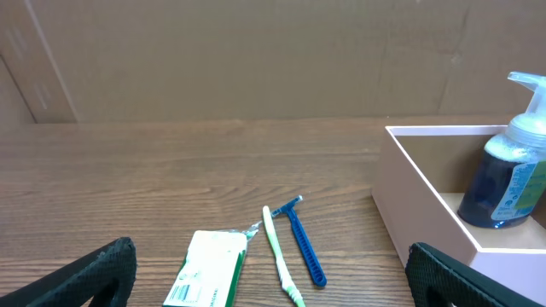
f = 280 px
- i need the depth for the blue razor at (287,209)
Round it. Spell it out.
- Thirty-five centimetres
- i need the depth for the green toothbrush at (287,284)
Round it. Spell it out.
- Twenty-six centimetres
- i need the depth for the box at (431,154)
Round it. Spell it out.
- Thirty-four centimetres
